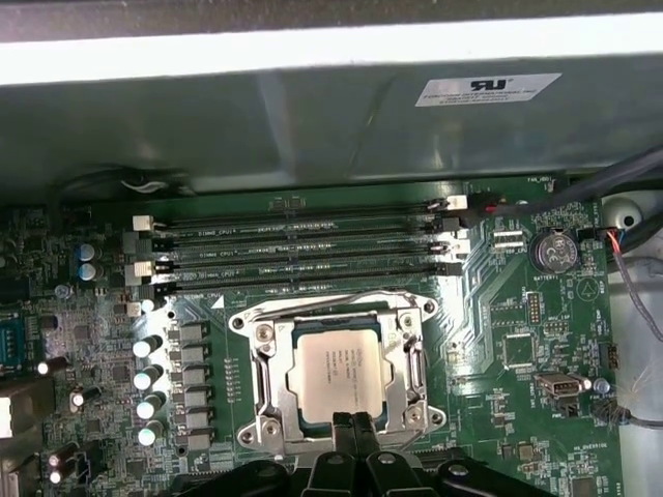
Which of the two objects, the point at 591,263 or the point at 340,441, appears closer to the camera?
the point at 340,441

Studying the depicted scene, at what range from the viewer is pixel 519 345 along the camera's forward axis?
0.207m

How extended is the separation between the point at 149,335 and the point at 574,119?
0.195 meters

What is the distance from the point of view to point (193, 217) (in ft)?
0.648

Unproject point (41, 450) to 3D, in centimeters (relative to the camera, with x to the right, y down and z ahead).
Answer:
(-13.8, 9.4, 19.3)

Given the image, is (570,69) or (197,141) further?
(197,141)

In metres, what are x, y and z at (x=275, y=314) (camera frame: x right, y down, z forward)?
(-0.027, 0.029, 0.195)

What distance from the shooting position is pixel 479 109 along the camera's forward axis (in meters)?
0.110

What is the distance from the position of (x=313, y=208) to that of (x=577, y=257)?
0.453ft

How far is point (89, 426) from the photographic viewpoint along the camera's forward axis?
0.634 feet

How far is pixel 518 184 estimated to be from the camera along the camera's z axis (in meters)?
0.208

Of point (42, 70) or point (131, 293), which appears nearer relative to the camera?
point (42, 70)

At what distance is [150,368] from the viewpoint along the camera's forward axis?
0.194 metres

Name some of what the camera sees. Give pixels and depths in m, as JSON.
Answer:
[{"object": "cpu cover", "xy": [270, 375], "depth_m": 0.194}]

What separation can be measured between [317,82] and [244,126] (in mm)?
36

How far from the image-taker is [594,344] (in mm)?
210

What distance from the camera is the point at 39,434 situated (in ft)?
0.625

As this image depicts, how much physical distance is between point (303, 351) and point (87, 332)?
104 mm
